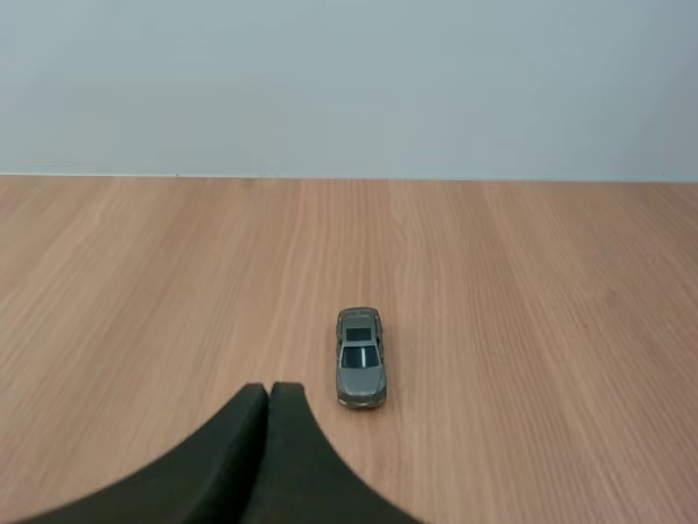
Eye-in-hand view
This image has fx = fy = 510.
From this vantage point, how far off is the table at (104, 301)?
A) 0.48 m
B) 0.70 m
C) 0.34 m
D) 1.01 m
C
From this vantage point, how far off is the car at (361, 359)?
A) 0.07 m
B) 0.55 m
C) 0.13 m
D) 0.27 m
D
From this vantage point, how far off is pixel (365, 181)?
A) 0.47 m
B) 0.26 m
A
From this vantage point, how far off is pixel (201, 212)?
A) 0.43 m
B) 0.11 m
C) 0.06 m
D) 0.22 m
A
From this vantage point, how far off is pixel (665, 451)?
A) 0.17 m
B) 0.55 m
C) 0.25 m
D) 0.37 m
C
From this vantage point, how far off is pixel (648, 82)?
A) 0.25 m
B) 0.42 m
B
